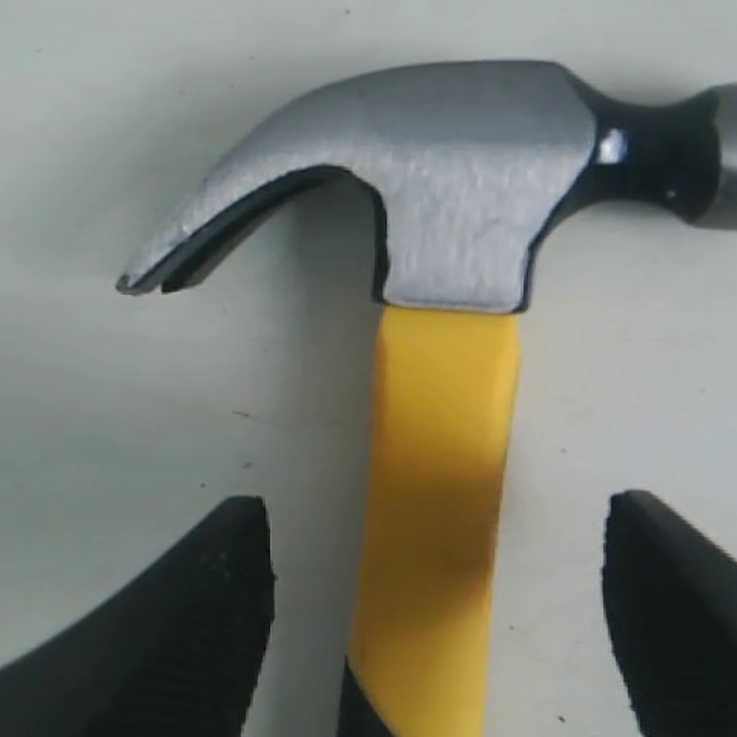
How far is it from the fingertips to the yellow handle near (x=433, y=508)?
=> 7 mm
